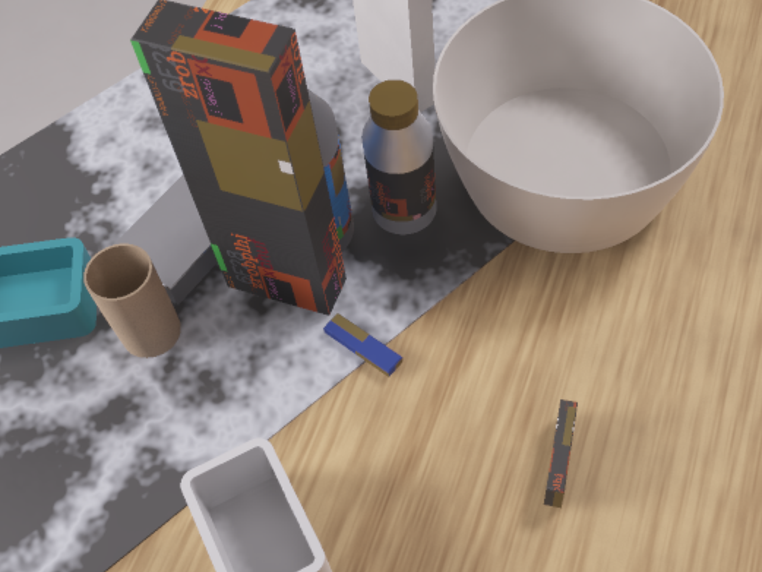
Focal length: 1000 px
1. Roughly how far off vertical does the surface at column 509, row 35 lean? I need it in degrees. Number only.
12
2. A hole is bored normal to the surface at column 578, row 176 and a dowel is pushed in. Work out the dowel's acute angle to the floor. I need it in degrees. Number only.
90
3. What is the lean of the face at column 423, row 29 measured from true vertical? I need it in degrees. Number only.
0
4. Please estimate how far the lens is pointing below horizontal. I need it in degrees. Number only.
57
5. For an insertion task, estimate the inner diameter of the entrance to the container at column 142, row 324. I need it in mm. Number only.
38
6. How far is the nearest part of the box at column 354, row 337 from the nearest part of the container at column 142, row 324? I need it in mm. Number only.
95
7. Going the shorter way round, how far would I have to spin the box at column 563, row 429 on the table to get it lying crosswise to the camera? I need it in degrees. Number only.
76
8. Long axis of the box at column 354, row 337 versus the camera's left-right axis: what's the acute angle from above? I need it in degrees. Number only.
40
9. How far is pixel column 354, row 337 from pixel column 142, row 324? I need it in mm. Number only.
131
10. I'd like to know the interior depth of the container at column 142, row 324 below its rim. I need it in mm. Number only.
68
